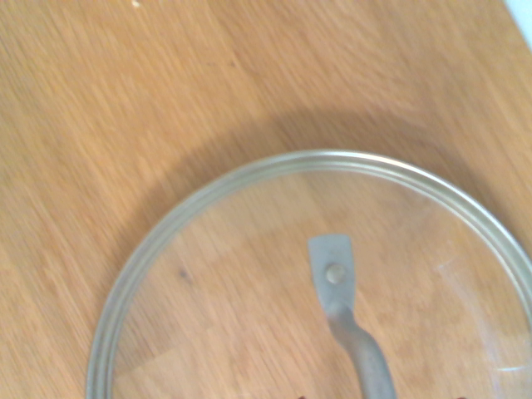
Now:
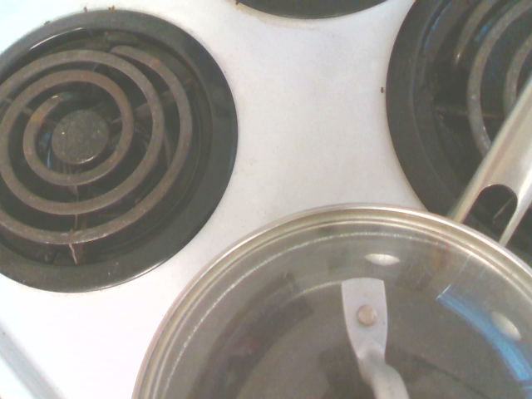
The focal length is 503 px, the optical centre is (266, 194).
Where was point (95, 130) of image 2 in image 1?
out of view
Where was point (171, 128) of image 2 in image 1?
out of view
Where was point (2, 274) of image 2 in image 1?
out of view
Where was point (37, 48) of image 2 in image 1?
out of view
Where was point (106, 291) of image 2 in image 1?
out of view
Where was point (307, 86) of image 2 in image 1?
out of view
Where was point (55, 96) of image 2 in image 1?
out of view
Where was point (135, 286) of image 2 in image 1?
out of view
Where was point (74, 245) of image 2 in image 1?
out of view
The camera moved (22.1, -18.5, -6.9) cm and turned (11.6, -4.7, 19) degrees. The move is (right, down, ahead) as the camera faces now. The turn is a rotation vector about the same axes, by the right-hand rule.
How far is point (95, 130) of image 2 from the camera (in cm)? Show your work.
Match in image 1: out of view, so can't triangulate
Depth by eye ≈ 30.6 cm
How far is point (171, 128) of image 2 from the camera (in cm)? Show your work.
Match in image 1: out of view, so can't triangulate
Depth by eye ≈ 30.4 cm
